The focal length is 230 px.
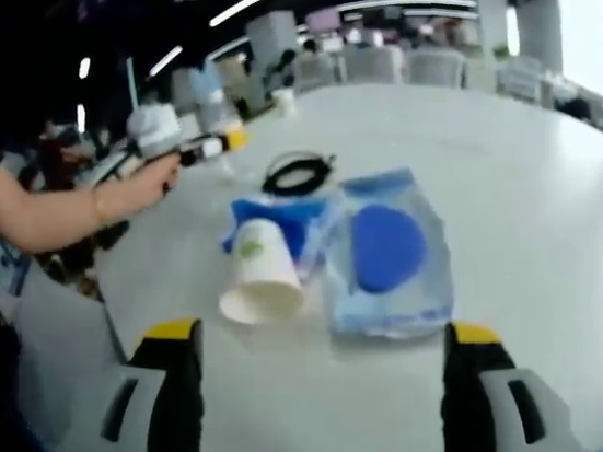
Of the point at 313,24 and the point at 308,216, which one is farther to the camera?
the point at 313,24

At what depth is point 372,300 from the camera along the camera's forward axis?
191 millimetres

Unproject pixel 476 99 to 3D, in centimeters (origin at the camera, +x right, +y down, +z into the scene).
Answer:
(59.3, -43.8, 54.1)

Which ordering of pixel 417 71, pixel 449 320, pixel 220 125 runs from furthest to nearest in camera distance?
pixel 417 71 → pixel 220 125 → pixel 449 320

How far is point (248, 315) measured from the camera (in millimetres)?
206

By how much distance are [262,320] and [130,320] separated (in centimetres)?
21.1

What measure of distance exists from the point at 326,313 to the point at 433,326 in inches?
3.74

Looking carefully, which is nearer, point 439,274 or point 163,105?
point 439,274

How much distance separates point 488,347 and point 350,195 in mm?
253

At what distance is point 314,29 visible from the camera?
249.6cm

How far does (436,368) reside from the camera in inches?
5.26

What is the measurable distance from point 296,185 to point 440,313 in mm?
261

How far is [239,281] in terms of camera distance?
0.168 meters

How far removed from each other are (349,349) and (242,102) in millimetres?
4927

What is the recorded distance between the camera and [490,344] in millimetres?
64

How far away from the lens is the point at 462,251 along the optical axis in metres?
0.201

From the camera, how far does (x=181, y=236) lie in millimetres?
352

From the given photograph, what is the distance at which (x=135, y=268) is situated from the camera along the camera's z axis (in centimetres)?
32.6

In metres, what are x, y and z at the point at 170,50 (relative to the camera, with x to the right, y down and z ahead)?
(-3.133, -3.969, 3.570)

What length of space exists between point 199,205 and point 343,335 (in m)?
0.350

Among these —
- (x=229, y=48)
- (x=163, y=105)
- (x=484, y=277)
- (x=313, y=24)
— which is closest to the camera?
(x=484, y=277)

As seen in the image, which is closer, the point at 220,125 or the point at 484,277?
the point at 484,277

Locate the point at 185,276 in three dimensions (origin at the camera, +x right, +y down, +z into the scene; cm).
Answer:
(-15.7, 6.8, 28.2)
